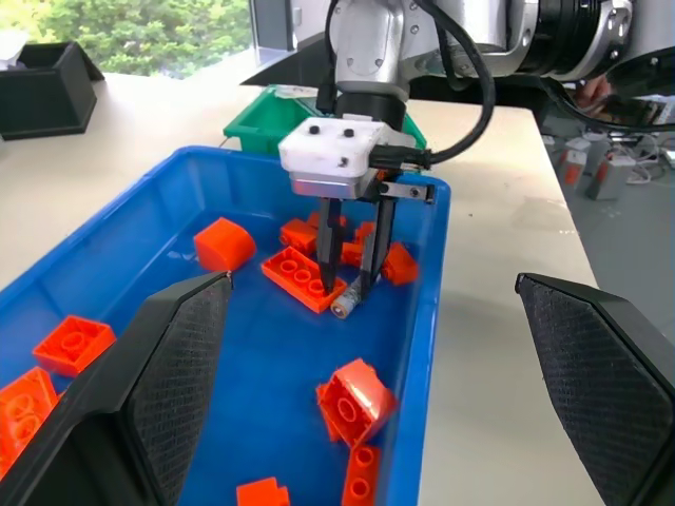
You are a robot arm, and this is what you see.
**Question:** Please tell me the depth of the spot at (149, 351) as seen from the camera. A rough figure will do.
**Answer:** 6 centimeters

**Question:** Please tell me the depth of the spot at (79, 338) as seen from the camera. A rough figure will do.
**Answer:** 24 centimeters

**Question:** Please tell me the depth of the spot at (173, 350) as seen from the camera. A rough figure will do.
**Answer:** 7 centimeters

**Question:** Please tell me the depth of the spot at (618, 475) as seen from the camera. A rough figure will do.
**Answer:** 6 centimeters

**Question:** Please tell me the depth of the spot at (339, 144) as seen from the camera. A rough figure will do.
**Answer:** 21 centimeters

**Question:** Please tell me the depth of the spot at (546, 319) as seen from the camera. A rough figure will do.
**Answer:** 9 centimeters

